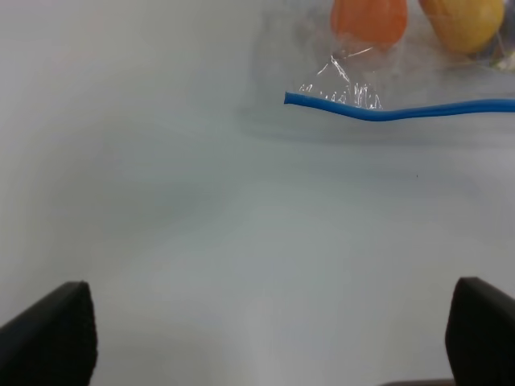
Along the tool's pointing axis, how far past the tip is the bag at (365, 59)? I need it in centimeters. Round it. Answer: Around 43 centimeters
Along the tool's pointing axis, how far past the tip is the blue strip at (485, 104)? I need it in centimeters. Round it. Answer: Around 38 centimeters
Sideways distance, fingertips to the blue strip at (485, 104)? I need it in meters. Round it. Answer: Right by 0.22 meters
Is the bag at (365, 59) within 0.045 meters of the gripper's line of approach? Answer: No
